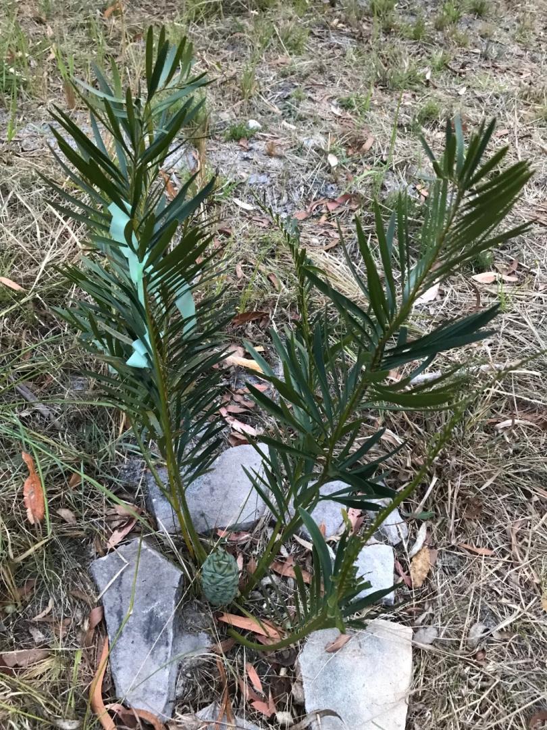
The red-brown fallen leaf seen at x=33, y=493 has a depth from the camera of 1.24 m.
The flat grey stone seen at x=143, y=623 has a depth from the camera of 1.15 m.
The green cycad cone seen at x=219, y=577 has a depth from the camera of 1.07 m.
The spot at x=13, y=349 has a depth from the camera of 1.43 m.
The spot at x=95, y=625 has a depth from the camera of 1.17 m.
The spot at x=485, y=272 has a depth from the camera of 1.79 m.
